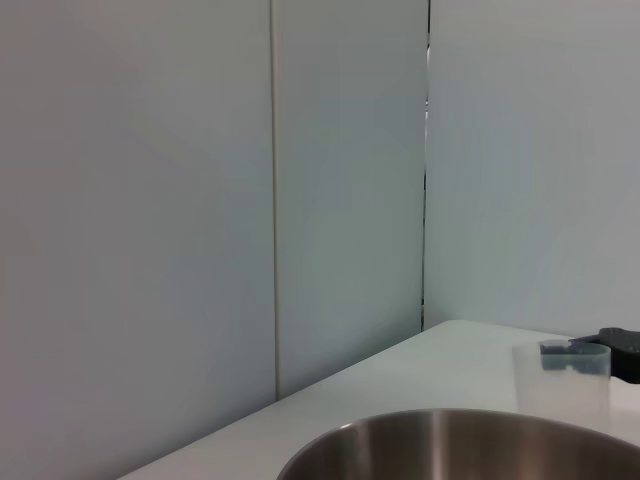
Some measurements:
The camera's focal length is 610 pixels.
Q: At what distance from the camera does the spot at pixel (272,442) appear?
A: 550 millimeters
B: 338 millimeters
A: A
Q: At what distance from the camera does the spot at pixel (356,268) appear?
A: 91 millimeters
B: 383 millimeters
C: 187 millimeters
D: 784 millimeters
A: D
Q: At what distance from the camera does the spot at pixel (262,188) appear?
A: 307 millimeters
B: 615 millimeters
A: B
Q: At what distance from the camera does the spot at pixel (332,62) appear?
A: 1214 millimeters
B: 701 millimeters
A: B
